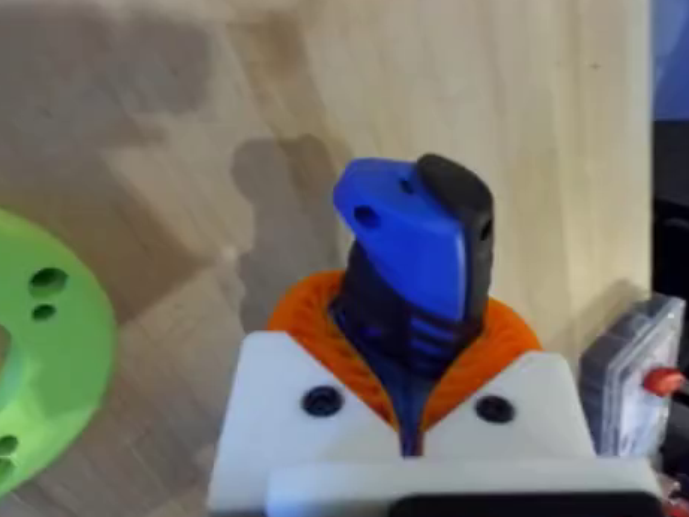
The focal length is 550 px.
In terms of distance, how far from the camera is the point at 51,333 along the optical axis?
0.533ft

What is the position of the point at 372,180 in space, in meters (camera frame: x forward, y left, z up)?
(0.144, -0.008, 0.021)

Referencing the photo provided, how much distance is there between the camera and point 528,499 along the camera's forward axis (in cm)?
9.0

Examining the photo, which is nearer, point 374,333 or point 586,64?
point 374,333

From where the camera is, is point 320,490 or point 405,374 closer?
point 320,490

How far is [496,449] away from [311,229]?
144mm

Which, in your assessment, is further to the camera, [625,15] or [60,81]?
[625,15]

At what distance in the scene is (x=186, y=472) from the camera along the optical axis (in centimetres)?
23.5

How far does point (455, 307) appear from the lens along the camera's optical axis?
0.14 metres

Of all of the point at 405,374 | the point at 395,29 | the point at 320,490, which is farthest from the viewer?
the point at 395,29

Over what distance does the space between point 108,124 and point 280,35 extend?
6.7cm

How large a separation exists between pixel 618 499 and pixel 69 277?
0.480 ft

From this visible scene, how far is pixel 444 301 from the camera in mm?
137

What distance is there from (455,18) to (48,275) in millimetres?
197

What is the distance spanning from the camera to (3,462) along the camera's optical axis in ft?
0.56

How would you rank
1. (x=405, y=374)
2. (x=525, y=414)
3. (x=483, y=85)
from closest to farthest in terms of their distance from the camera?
(x=525, y=414) → (x=405, y=374) → (x=483, y=85)

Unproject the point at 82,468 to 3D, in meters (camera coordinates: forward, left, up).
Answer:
(0.206, 0.092, -0.075)

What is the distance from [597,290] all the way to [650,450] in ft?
0.85

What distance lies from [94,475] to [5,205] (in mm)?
105

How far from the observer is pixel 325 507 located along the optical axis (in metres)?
0.09

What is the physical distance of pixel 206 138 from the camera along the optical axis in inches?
7.62

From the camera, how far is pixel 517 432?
0.360ft

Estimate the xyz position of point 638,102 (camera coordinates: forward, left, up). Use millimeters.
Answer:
(388, -221, 117)
